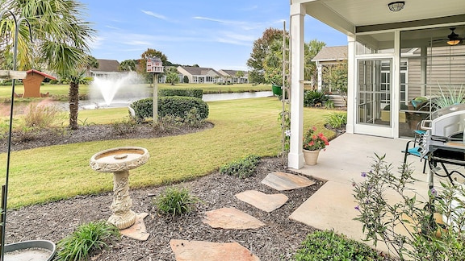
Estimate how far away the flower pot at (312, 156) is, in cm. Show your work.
Endpoints: (302, 151), (320, 151)
Actual size ~ 28.6 cm
Apparent size = 320 - 302 = 18 px
Focal length ~ 250 px
Distance = focal length * actual size / apparent size = 250 * 28.6 / 18 = 397.2 cm
